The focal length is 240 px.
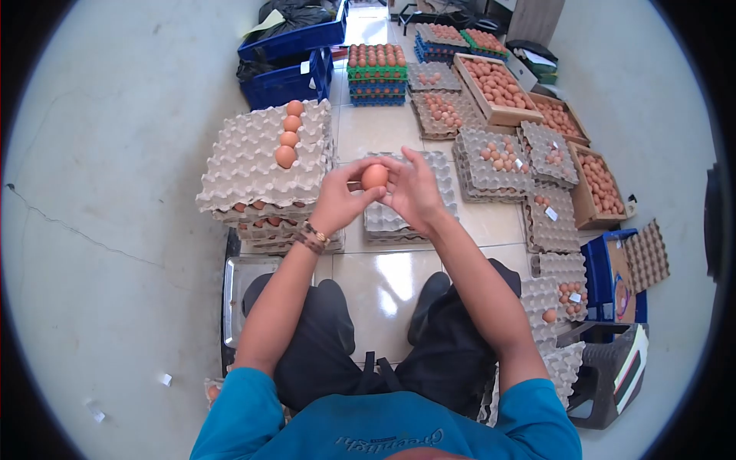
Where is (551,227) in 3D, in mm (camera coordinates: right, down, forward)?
(799, 19, 765)

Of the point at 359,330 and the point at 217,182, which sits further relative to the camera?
the point at 359,330

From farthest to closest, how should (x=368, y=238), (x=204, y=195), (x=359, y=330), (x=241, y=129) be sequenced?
(x=368, y=238) → (x=359, y=330) → (x=241, y=129) → (x=204, y=195)

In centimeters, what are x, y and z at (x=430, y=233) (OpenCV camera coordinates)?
(9.7, 1.5, 32.7)

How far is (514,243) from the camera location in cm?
83.4

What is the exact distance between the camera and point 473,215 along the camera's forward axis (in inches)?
34.74

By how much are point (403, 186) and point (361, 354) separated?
1.981ft

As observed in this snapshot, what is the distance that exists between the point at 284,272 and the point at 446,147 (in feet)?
3.151

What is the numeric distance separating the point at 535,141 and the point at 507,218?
0.387 m

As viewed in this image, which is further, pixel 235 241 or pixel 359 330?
pixel 235 241

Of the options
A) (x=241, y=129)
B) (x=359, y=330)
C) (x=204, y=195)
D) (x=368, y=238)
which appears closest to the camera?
(x=204, y=195)

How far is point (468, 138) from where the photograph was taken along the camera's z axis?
861 mm

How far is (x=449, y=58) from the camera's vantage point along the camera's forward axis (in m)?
1.185

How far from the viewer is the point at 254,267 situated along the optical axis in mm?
743

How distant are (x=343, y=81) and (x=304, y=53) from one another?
47.0 centimetres

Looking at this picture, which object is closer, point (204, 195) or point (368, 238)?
point (204, 195)

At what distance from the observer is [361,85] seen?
3.359ft

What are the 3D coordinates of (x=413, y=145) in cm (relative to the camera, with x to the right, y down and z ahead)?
(23.6, -36.0, 104.0)

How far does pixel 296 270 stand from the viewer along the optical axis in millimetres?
320

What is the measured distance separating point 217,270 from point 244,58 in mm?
838

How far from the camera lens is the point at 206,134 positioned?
638 millimetres

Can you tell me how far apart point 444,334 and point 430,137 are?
0.890 metres

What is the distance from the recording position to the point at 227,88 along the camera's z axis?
69.9 centimetres
